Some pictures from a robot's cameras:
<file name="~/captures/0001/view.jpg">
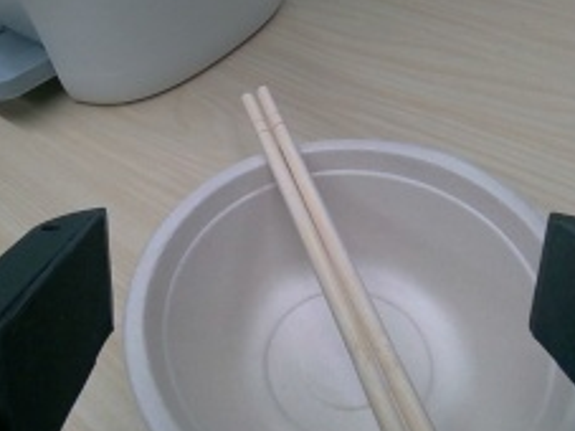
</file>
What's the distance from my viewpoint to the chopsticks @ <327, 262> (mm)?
Around 165 mm

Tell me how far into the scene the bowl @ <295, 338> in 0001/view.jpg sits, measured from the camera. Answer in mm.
Around 199 mm

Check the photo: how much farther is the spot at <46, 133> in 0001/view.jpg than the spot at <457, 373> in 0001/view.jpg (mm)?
Around 94 mm

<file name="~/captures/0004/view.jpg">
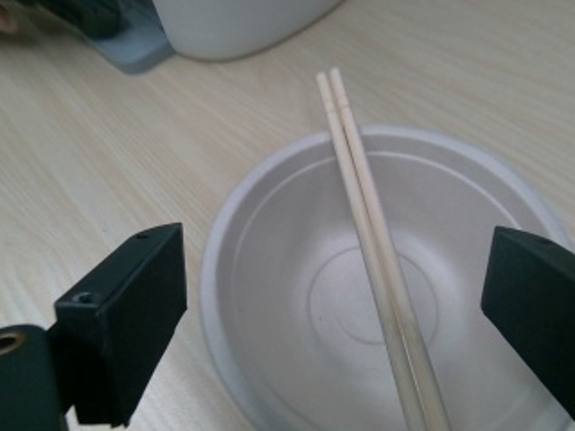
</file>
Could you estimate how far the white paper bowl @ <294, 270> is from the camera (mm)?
Around 177 mm

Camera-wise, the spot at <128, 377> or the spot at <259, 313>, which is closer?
The spot at <128, 377>

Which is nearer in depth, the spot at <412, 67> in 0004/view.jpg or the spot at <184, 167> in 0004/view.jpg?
The spot at <184, 167> in 0004/view.jpg

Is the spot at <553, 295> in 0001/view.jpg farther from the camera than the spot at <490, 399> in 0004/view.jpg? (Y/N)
N

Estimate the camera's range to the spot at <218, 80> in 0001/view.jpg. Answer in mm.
Around 307 mm

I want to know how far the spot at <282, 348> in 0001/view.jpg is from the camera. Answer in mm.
Around 196 mm

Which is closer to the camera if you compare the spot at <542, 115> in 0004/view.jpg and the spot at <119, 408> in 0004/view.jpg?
The spot at <119, 408> in 0004/view.jpg

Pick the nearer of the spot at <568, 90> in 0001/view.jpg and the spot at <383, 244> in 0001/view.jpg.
The spot at <383, 244> in 0001/view.jpg

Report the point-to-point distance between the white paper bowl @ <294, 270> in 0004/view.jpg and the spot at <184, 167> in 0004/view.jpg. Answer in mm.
Around 88 mm

